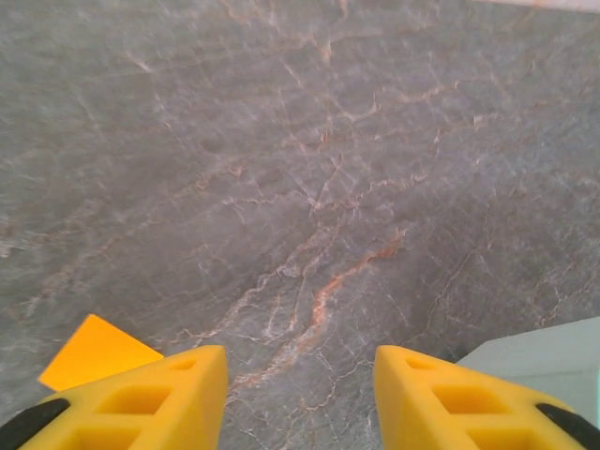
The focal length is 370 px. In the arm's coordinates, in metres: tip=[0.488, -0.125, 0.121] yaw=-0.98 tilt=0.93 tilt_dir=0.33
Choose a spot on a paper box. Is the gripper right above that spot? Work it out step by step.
Paper box: at (553, 360)
Spot straight below the gripper: (237, 379)
Error right in the picture ≈ 0.116 m
Error up in the picture ≈ 0.004 m
Picture right, in the arm's axes = (cos(yaw), sin(yaw)) = (cos(-0.98), sin(-0.98)) = (0.557, -0.830)
Picture up, in the arm's axes = (-sin(yaw), cos(yaw)) = (0.830, 0.557)
Move = error right × picture right + error up × picture up = 0.116 × (0.557, -0.830) + 0.004 × (0.830, 0.557) = (0.068, -0.094) m
New position = tip + move = (0.488, -0.125) + (0.068, -0.094) = (0.556, -0.219) m
Length of the move = √(0.068² + (-0.094)²) = 0.116 m
Lined up (within 0.02 m)? 0.116 ≥ 0.02, so no
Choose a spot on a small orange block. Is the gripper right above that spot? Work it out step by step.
Small orange block: at (95, 352)
Spot straight below the gripper: (237, 379)
Error right in the picture ≈ -0.065 m
Error up in the picture ≈ 0.010 m
Picture right, in the arm's axes = (cos(yaw), sin(yaw)) = (cos(-0.98), sin(-0.98)) = (0.557, -0.830)
Picture up, in the arm's axes = (-sin(yaw), cos(yaw)) = (0.830, 0.557)
Move = error right × picture right + error up × picture up = -0.065 × (0.557, -0.830) + 0.010 × (0.830, 0.557) = (-0.028, 0.060) m
New position = tip + move = (0.488, -0.125) + (-0.028, 0.060) = (0.460, -0.065) m
Length of the move = √((-0.028)² + 0.060²) = 0.066 m
Lined up (within 0.02 m)? 0.066 ≥ 0.02, so no
